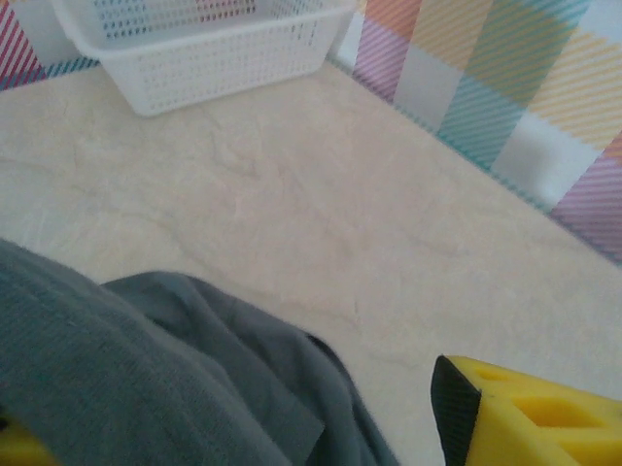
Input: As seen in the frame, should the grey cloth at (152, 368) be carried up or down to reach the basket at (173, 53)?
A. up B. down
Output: A
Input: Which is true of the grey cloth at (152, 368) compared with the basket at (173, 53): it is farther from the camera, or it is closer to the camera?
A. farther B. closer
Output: B
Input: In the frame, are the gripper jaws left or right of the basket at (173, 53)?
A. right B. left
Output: A
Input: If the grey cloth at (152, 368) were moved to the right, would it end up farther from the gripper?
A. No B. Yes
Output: A
